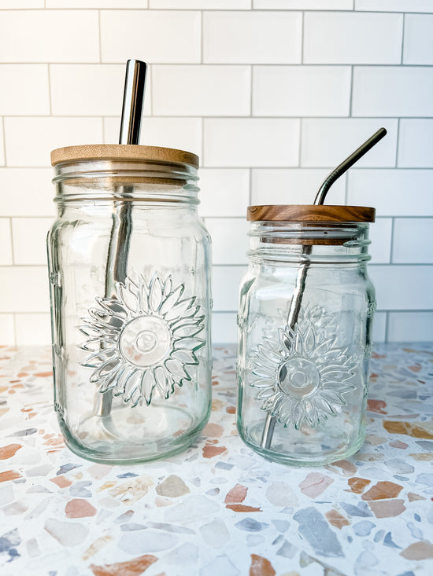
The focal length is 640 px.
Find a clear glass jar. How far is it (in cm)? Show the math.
Position in the image: (128, 302)
Endpoints: (123, 144), (133, 460)
Span in the image = sqrt((133 - 123)^2 + (460 - 144)^2) = 316 px
True span: about 19.9 cm
Distance from the camera = focal length * true span / span in the image = 640 * 19.9 / 316 = 40.3 cm
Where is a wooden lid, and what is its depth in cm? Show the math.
Position in the image: (122, 153)
Endpoints: (51, 153), (197, 156)
Span in the image = sqrt((197 - 51)^2 + (156 - 153)^2) = 146 px
True span: about 8.3 cm
Distance from the camera = focal length * true span / span in the image = 640 * 8.3 / 146 = 36.4 cm
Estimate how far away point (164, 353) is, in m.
0.40
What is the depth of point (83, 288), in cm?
41.0
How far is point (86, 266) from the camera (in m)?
0.41
